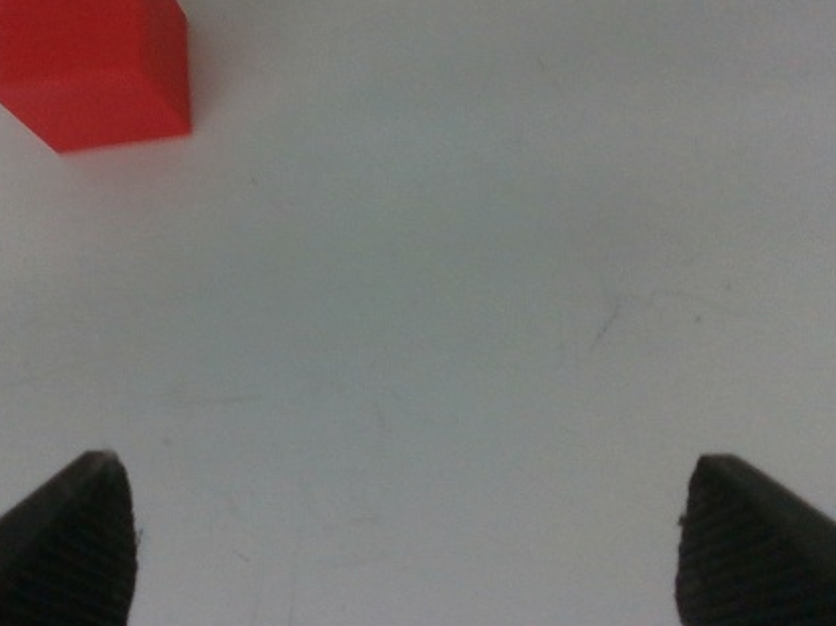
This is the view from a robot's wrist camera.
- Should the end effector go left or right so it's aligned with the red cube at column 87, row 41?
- Should be left.
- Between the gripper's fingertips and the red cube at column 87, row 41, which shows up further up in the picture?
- In the picture, the red cube at column 87, row 41 appears further up.
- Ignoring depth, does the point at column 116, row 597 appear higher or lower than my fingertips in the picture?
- In the picture, the point at column 116, row 597 appears lower than the fingertips.
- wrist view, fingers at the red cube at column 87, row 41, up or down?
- The gripper should go up.
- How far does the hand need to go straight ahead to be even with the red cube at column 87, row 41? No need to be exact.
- 0.20 meters.
